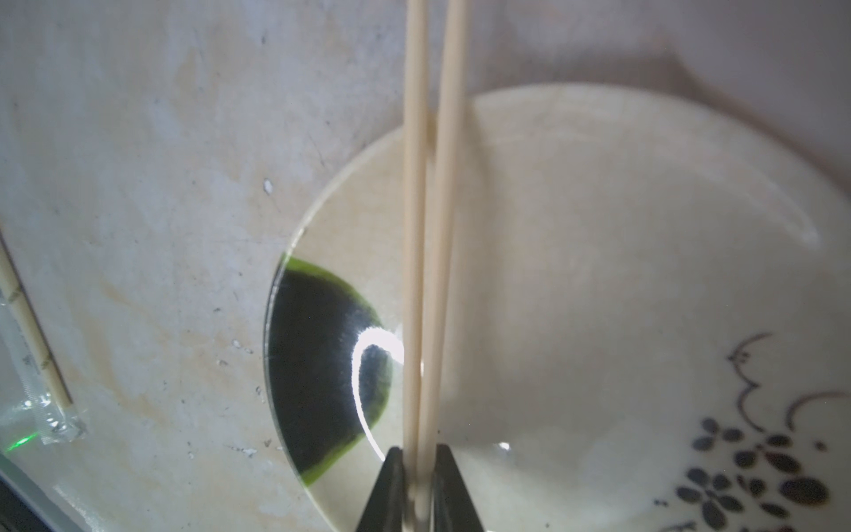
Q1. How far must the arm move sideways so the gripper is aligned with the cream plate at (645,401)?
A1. 2.3 inches to the right

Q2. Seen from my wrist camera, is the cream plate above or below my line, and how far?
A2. 1.1 inches up

